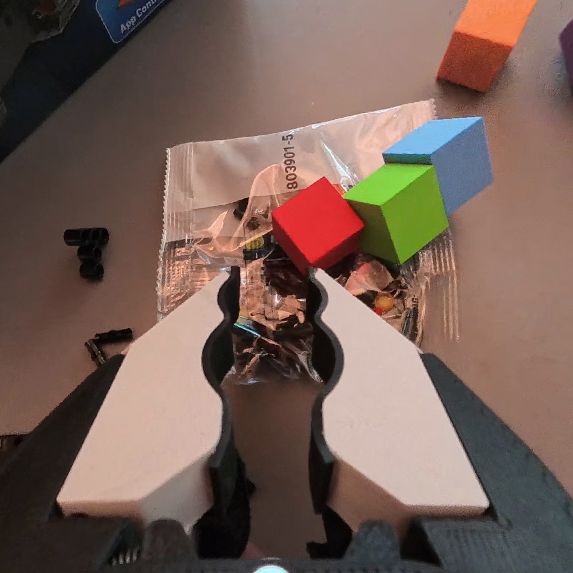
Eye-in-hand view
(1) What's the as-the-crow-flies distance from pixel <458, 166> to the red cube at <316, 224>, in inches?
Solution: 2.1 in
(2) depth of pixel <392, 58>
(in inches)
Solution: 8.2 in
(3) what is distance of the green cube at <398, 218> to the camera
(in inches)
Solution: 5.6 in
(4) Give the depth of pixel <289, 47> relative to the camera. (in inches)
Solution: 8.5 in
(5) What is the distance between the light blue cube at <458, 161> and the green cube at <398, 218>, measured point to point, in inches?
Solution: 1.2 in
